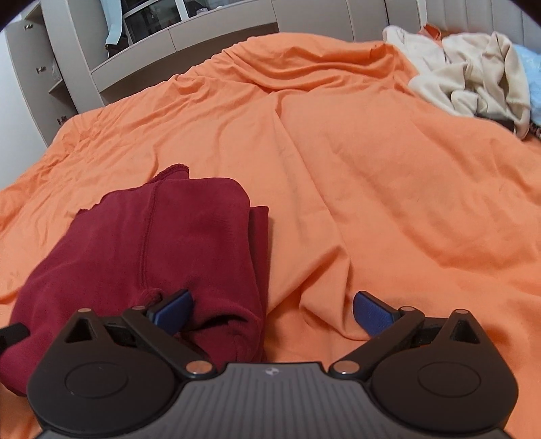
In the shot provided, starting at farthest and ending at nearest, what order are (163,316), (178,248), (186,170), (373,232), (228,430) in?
1. (186,170)
2. (373,232)
3. (178,248)
4. (163,316)
5. (228,430)

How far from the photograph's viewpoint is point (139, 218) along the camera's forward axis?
0.665ft

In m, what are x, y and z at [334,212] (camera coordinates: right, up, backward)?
(0.054, 0.019, -0.217)

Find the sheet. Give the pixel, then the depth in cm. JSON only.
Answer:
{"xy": [389, 185], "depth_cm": 21.7}

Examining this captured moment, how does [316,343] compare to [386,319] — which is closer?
[386,319]

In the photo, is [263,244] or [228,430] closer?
[228,430]

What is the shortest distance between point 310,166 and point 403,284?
0.160 m

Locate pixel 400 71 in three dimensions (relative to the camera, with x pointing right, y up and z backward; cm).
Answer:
(29.4, 37.9, -43.5)

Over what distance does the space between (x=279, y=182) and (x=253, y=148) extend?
0.335 feet

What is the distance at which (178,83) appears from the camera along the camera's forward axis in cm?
67.4

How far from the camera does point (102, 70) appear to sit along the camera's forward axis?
1.214m

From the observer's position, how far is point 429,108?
0.914ft

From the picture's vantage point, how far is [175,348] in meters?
0.065

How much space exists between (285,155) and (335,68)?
0.424 m

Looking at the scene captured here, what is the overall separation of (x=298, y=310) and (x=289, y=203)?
11.5cm

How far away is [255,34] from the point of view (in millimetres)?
1287

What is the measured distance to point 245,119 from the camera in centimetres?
42.8

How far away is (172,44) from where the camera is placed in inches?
47.31
